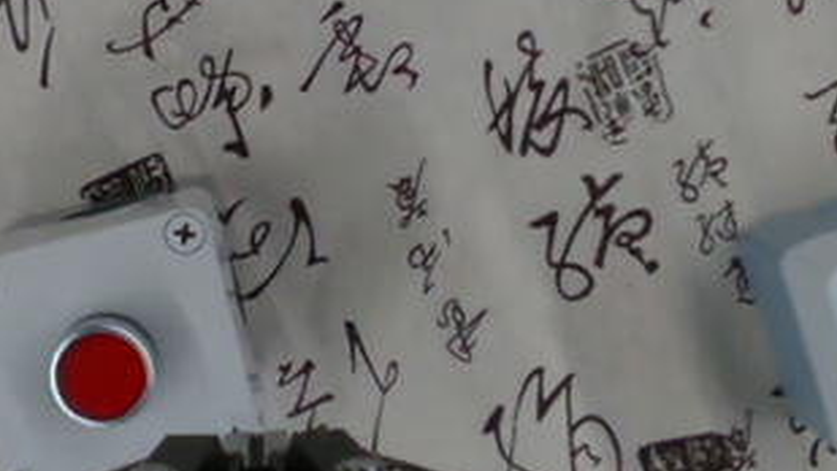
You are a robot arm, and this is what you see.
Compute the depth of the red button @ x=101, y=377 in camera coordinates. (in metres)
0.326 m
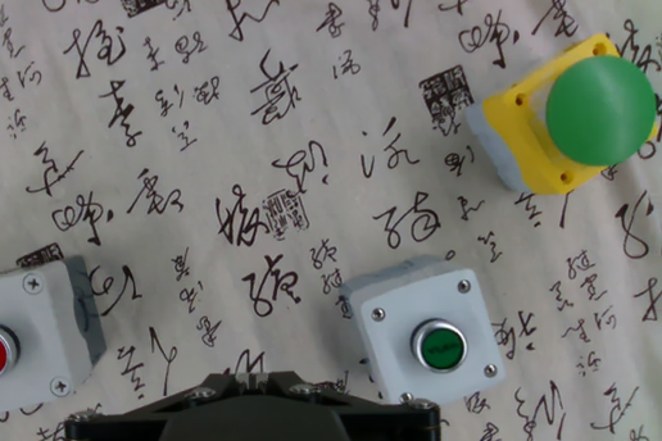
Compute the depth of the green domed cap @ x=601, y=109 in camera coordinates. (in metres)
0.313 m
